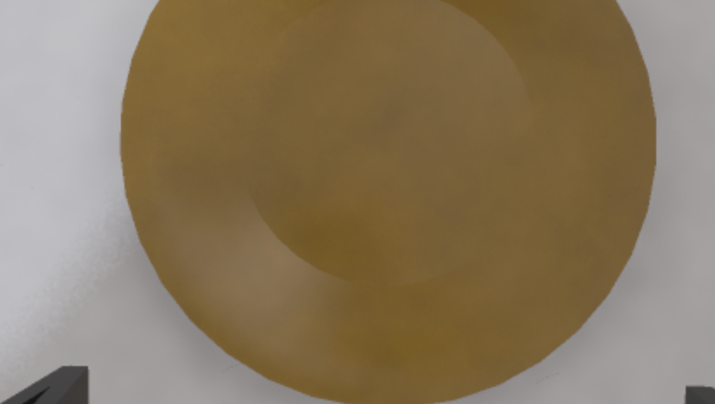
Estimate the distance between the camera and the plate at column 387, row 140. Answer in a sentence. It's roughly 43.6 cm from the lens.
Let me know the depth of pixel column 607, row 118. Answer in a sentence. Pixel column 607, row 118 sits about 42.8 cm away.
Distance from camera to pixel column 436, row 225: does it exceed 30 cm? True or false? true
